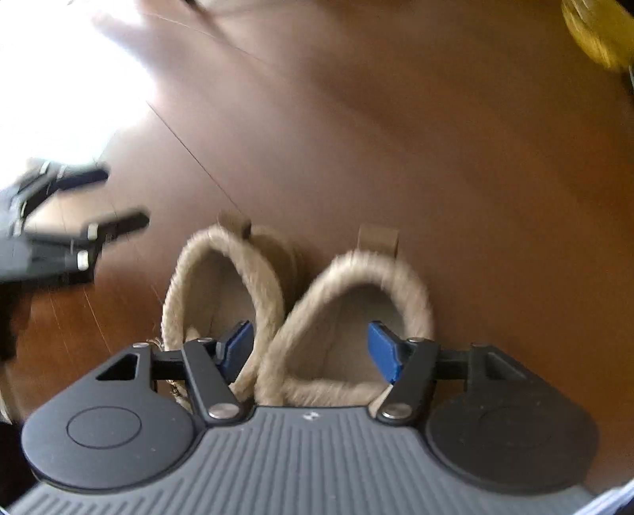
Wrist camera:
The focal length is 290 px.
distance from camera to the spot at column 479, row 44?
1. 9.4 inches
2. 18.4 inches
1
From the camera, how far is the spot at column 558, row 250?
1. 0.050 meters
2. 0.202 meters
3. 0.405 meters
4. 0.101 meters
2
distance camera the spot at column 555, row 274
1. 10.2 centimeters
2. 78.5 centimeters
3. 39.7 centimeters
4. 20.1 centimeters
4
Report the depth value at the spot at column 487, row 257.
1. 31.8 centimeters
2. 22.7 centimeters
2
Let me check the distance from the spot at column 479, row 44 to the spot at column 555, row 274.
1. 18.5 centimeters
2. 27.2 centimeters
2
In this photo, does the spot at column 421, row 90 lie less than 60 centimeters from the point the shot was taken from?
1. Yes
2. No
1
